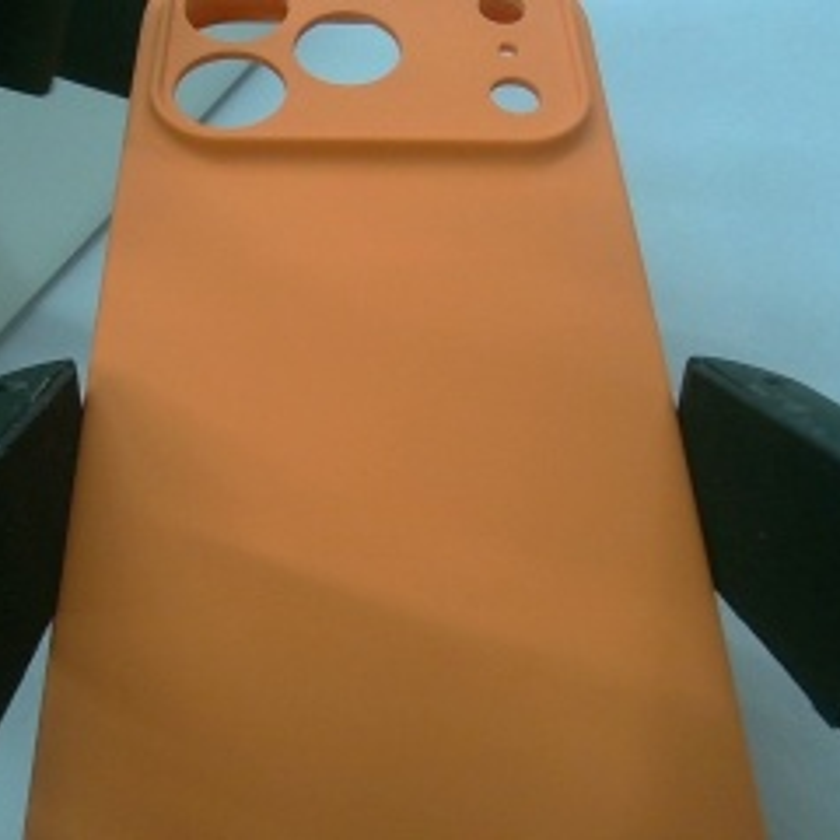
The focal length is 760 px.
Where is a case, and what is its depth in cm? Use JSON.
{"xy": [372, 488], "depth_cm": 8.5}
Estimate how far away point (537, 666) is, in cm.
7.8
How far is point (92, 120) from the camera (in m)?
0.272
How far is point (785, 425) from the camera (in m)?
0.074
